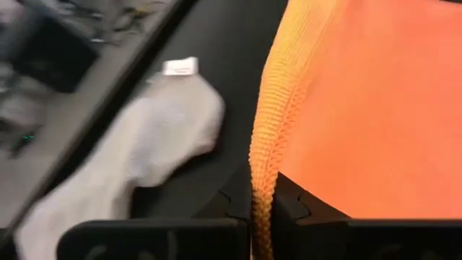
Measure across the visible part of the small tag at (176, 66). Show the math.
Actual span: about 5.8 cm
Edge pixels: (163, 68), (197, 65)
Apparent span = sqrt((197 - 163)^2 + (68 - 65)^2) = 34 px
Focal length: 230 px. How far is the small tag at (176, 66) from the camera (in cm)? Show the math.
Distance from the camera = focal length * actual span / apparent span = 230 * 5.8 / 34 = 39.2 cm
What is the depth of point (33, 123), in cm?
225.1
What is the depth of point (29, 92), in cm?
247.6
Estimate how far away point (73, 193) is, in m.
0.350
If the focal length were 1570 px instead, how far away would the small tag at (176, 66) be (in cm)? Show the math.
Distance from the camera = focal length * actual span / apparent span = 1570 * 5.8 / 34 = 267.8 cm
